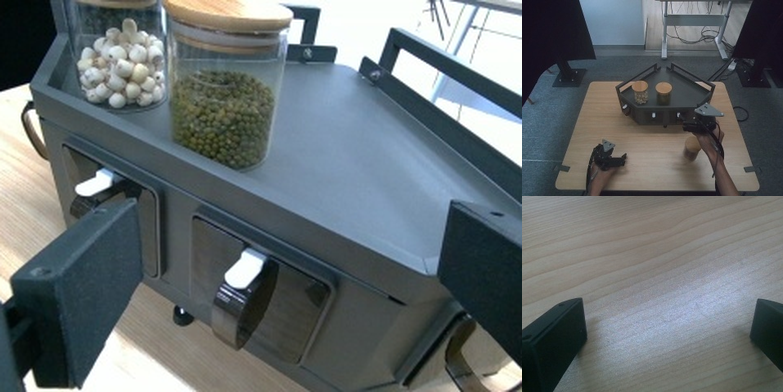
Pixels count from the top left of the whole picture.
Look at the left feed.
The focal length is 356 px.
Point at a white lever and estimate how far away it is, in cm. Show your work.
Location: (247, 270)
Edge pixels: (231, 287), (259, 253)
Size in pixels = √((259 − 231)² + (287 − 253)²) = 44 px
Actual size ≈ 2.2 cm
Distance from the camera = focal length × actual size ÷ size in pixels = 356 × 2.2 ÷ 44 = 17.8 cm
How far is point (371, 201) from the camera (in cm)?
20.8
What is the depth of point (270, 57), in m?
0.178
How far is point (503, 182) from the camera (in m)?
0.235
